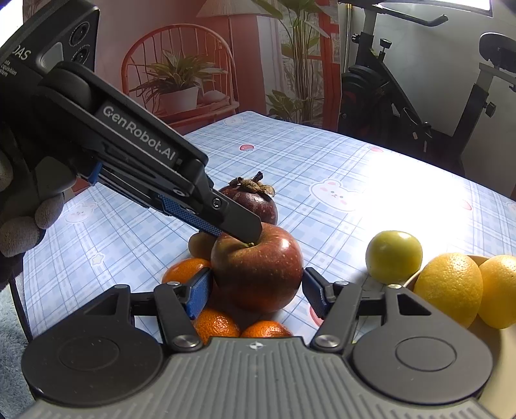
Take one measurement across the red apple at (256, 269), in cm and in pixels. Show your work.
Actual span ~ 5.0 cm
Edge pixels: (215, 281), (302, 257)
Span in pixels = sqrt((302 - 215)**2 + (281 - 257)**2) = 90 px
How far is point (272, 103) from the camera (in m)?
0.898
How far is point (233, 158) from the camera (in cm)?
36.4
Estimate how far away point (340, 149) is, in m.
0.365
